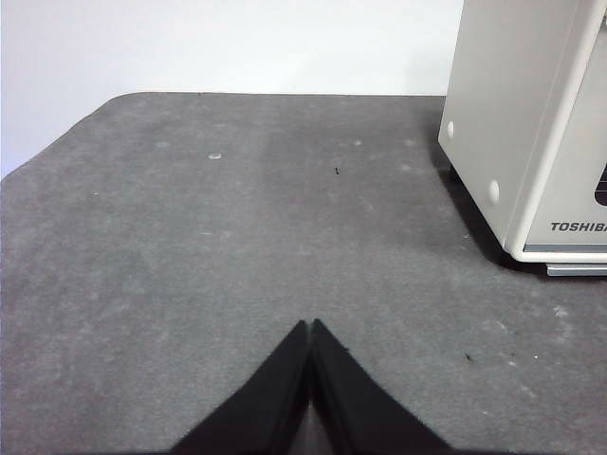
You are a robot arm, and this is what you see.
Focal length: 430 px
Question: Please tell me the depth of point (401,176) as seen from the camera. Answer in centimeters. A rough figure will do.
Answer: About 46 centimeters.

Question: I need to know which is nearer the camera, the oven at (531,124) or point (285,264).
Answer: The closer one is the oven at (531,124).

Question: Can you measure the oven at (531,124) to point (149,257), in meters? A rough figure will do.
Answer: roughly 0.29 meters

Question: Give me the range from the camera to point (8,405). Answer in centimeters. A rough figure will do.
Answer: It's about 23 centimeters away.

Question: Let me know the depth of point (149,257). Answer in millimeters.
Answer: I'd estimate 338 millimeters.

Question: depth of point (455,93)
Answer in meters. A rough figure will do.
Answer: About 0.41 meters.

